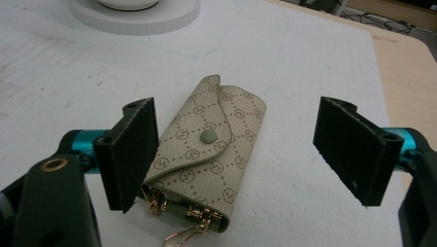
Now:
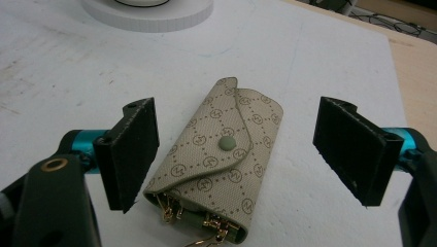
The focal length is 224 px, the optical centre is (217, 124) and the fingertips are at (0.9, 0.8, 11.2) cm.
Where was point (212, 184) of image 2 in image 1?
[194, 175]
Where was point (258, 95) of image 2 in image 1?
[240, 91]
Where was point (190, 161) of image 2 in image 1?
[172, 154]
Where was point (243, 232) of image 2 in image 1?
[225, 220]
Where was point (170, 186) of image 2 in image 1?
[153, 178]
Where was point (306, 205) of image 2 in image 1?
[289, 195]
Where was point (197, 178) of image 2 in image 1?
[179, 170]
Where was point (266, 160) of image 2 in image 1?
[248, 152]
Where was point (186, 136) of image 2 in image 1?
[169, 131]
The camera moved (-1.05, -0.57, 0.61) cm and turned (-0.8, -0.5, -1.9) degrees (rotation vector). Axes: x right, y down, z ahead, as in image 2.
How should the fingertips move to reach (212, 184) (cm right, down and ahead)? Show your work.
Same point in image 1: (194, 175)
Lens distortion: small
Without the rotation = (194, 175) rotated by (0.8, 0.5, 1.9) degrees = (194, 171)
Shift in x = 194 − 212 = -18 px
Pixels from centre = 194 − 217 = -23 px
Depth = (focal length × move right − pixels from centre × move ahead) / shift = (224 × (-1.05) − (-23) × 0.61) / (-18) = (-235.2 − (-14.03)) / (-18) = -221.17 / (-18) = 12.3 cm
Right of the camera = (x − centre x) × depth / focal length = (212 − 217) × 12.3 / 224 = -0.3 cm
Down from the camera = (y − centre y) × depth / focal length = (184 − 124) × 12.3 / 224 = 3.3 cm
Offset = (right, down, depth) − fingertips = (-0.3, 3.3, 12.3) − (0.9, 0.8, 11.2) = (-1.2, 2.5, 1.1) cm
If I closed now, would that point be between the fingertips? no
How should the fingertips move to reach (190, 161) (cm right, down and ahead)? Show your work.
Same point in image 1: (172, 154)
Lens distortion: small
Without the rotation = (172, 154) rotated by (0.8, 0.5, 1.9) degrees = (173, 149)
Shift in x = 173 − 190 = -17 px
Pixels from centre = 173 − 217 = -44 px
Depth = (focal length × move right − pixels from centre × move ahead) / shift = (224 × (-1.05) − (-44) × 0.61) / (-17) = (-235.2 − (-26.84)) / (-17) = -208.36 / (-17) = 12.3 cm
Right of the camera = (x − centre x) × depth / focal length = (190 − 217) × 12.3 / 224 = -1.5 cm
Down from the camera = (y − centre y) × depth / focal length = (161 − 124) × 12.3 / 224 = 2.0 cm
Offset = (right, down, depth) − fingertips = (-1.5, 2.0, 12.3) − (0.9, 0.8, 11.2) = (-2.4, 1.2, 1.1) cm
If I closed now, would that point be between the fingertips? maybe
